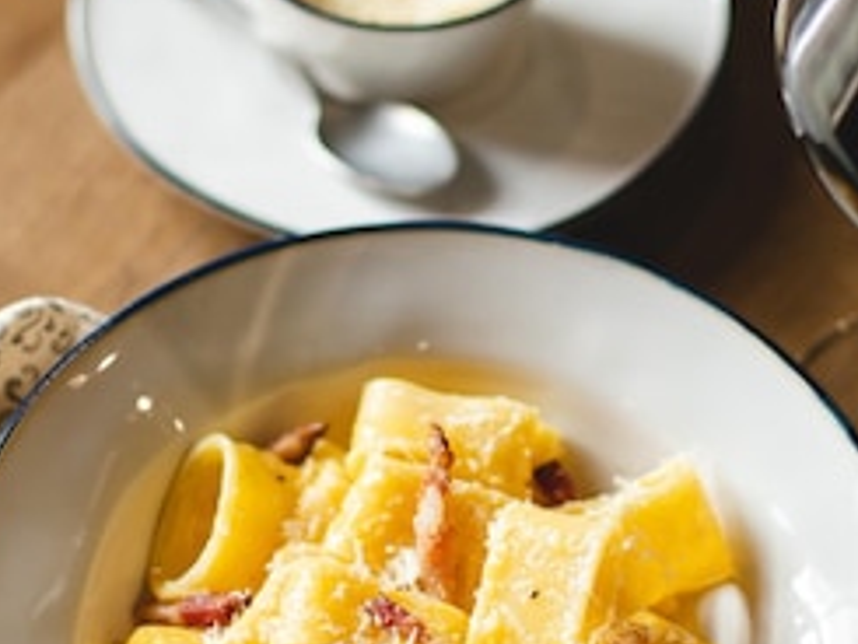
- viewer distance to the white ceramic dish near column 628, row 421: 0.807 m
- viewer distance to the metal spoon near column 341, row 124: 0.899 m
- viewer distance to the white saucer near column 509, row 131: 0.901 m
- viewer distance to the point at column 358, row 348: 0.816 m
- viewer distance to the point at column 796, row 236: 0.885 m
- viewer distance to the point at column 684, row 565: 0.776 m
